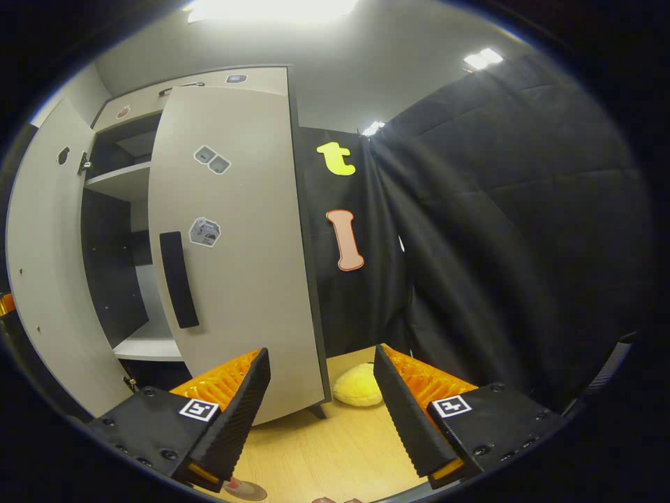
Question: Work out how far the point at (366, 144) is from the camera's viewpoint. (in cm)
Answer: about 128.0cm

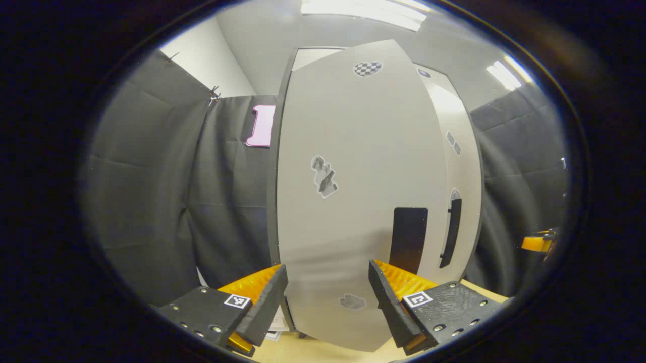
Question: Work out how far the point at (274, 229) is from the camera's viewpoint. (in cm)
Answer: about 29.5cm

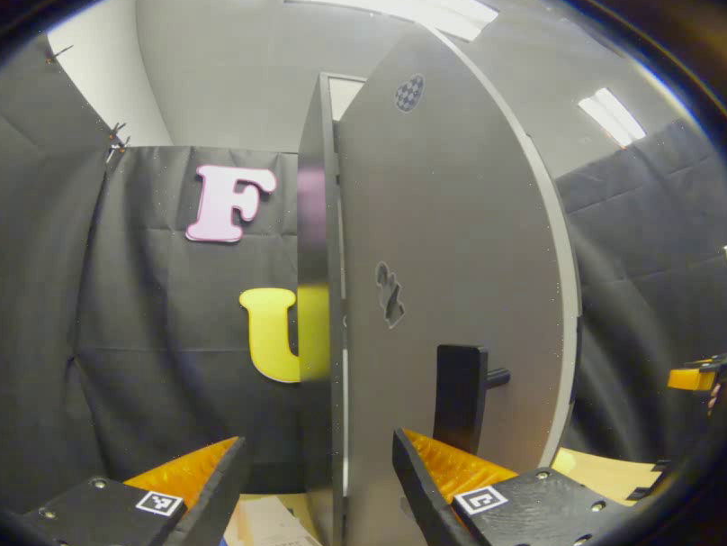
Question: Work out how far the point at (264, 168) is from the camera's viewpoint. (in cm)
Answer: about 101.7cm

